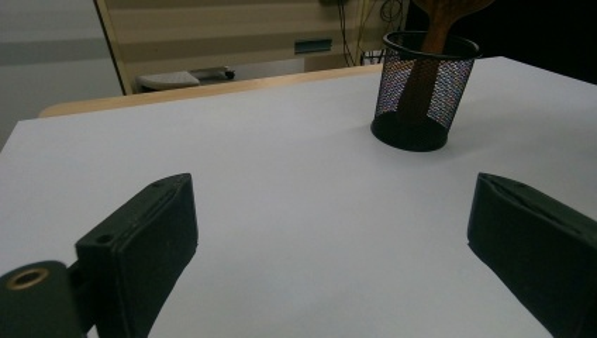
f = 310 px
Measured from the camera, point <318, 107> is 39.3 cm away.
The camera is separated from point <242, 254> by 20.0 cm.
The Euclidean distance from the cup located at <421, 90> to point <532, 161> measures 14.0 cm.
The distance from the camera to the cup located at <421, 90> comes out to 28.1 cm.
